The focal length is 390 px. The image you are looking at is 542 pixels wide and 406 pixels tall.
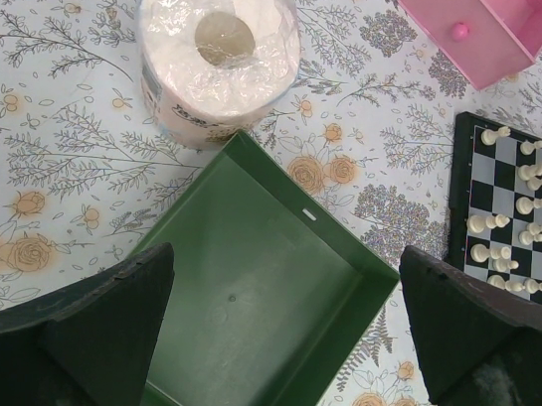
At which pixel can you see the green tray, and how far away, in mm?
[248, 358], 338 mm

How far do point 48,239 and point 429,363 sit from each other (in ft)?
0.968

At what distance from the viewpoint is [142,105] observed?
1.123 ft

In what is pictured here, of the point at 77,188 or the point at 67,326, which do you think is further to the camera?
the point at 77,188

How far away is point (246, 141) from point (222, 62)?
68 mm

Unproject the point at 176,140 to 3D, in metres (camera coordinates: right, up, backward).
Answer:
(-0.081, 0.054, -0.336)

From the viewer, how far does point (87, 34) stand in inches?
13.24

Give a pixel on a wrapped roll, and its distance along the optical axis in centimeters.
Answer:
[219,46], 25.8 centimeters

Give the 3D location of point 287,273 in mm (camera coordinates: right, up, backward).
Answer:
(16, -65, -358)

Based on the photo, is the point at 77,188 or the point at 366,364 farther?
the point at 366,364

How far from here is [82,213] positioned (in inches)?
12.50

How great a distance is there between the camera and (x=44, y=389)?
0.074 meters

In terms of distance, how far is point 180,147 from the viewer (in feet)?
1.138

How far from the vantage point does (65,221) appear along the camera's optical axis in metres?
0.313

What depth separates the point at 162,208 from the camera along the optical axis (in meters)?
0.336

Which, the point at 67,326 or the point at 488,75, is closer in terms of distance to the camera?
the point at 67,326

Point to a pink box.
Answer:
(506, 12)

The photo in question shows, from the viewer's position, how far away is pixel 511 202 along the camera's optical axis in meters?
0.429

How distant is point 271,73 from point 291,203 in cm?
12.5

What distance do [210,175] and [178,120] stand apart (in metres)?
0.076
